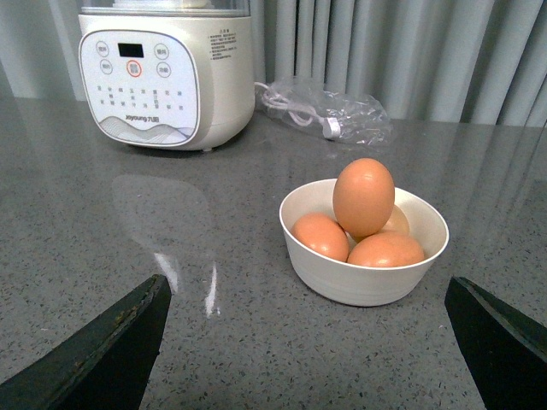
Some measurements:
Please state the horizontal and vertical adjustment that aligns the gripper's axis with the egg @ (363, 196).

5.1 centimetres to the right; 3.6 centimetres down

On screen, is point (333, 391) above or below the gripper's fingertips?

below

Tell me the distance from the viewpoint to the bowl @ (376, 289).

21.1 centimetres

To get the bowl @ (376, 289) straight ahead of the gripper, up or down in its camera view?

down

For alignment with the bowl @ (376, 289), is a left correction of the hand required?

no

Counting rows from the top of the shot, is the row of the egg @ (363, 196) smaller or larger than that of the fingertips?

smaller

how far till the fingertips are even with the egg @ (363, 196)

12.3 centimetres

